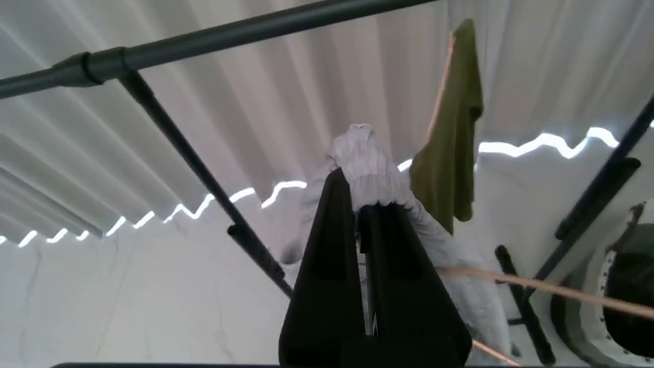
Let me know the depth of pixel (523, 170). 1444 mm
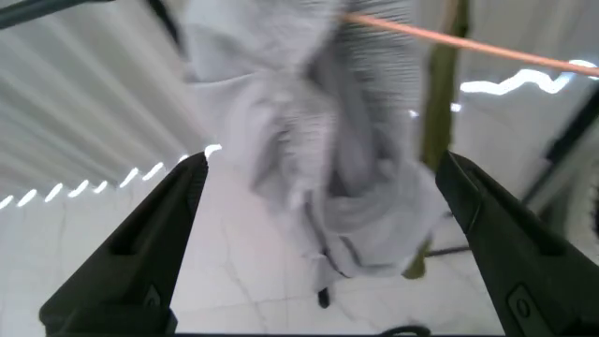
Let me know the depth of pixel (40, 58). 1127 mm
